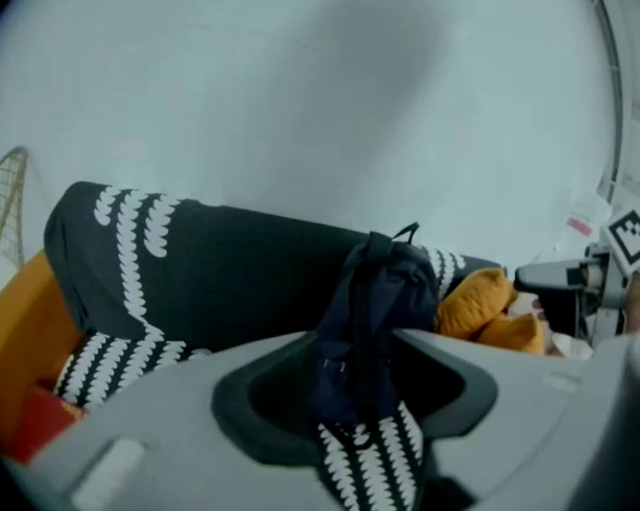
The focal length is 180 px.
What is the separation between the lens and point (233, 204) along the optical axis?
325 mm

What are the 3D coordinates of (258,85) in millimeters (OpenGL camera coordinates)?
(-107, 268, -219)

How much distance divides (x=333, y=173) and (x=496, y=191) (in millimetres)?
512

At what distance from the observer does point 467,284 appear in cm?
32.4

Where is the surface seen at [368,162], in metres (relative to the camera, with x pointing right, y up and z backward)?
(0.092, 0.184, -0.321)

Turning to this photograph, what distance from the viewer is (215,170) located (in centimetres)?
28.5

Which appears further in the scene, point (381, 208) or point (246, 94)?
point (381, 208)

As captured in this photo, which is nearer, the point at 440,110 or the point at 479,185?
the point at 440,110

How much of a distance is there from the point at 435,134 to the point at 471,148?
12.6cm

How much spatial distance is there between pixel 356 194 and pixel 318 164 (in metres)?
0.099

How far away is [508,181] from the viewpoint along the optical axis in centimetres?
36.3

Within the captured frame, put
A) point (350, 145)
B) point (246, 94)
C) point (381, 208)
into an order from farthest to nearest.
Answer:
point (381, 208) → point (350, 145) → point (246, 94)

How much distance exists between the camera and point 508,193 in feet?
1.263

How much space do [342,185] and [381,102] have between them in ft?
0.579

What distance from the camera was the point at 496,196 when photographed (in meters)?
0.387

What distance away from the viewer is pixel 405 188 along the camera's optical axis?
36.3 cm

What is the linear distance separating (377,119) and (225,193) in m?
0.315

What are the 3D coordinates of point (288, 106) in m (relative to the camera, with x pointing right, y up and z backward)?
(-0.058, 0.243, -0.244)

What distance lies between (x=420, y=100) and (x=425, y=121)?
4.6 centimetres

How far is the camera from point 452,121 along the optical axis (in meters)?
0.278

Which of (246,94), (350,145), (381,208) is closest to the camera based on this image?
(246,94)

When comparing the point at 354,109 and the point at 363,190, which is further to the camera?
the point at 363,190

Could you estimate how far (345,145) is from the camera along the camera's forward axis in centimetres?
29.8
